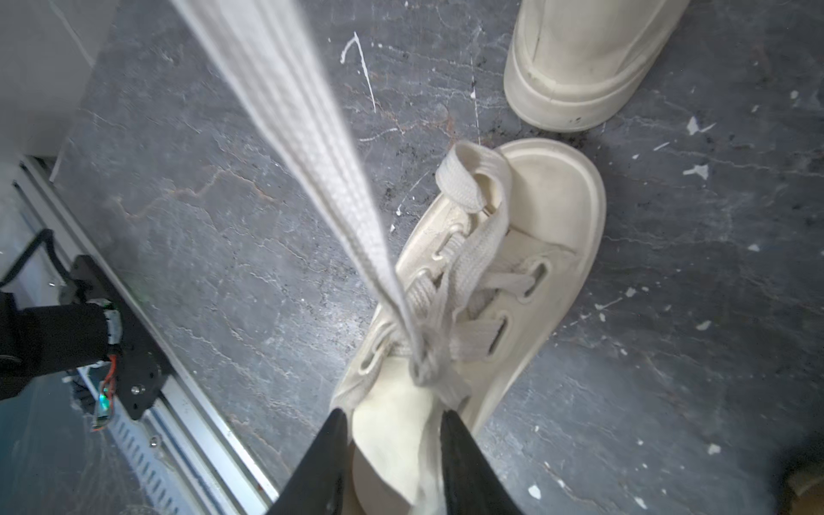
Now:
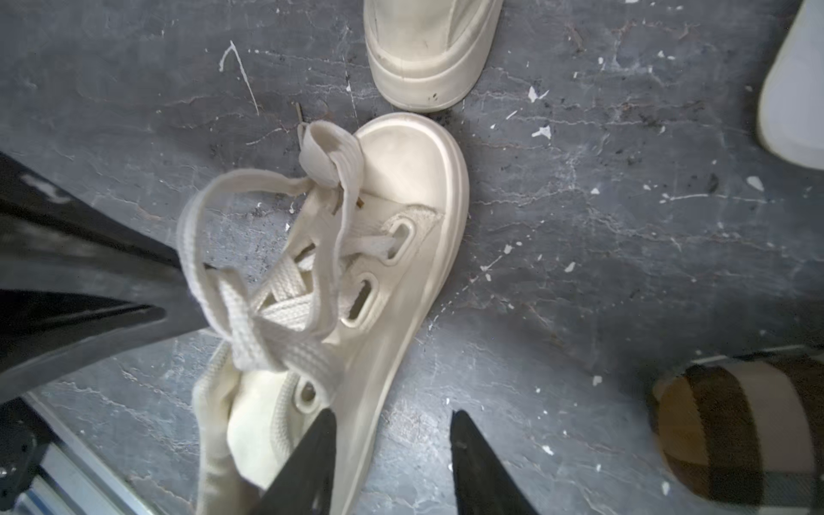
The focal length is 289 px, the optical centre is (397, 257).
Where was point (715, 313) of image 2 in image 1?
out of view
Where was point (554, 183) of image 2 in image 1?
[702, 230]
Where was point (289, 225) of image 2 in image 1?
[394, 227]
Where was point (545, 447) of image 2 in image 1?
[638, 499]
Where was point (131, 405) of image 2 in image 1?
[235, 360]
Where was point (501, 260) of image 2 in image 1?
[620, 302]
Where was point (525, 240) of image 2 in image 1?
[653, 287]
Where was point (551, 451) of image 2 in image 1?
[644, 505]
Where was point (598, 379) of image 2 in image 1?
[715, 448]
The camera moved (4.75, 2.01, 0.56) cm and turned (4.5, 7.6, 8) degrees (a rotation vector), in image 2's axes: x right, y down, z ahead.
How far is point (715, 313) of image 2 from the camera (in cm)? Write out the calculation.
Match in image 1: out of view, so can't triangulate
Depth ≈ 15.7 cm
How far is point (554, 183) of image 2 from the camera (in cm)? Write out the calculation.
Match in image 1: (702, 230)
Lens distortion: small
Without the rotation = (702, 230) rotated by (-4.5, -7.6, -8) degrees = (624, 220)
Shift in x = 624 - 554 = 70 px
Pixels from centre = 624 - 397 = 227 px
Depth = (focal length × move right - pixels from centre × move ahead) / shift = (289 × 4.75 - 227 × 0.56) / 70 = (1372.75 - 127.12) / 70 = 1245.63 / 70 = 17.8 cm
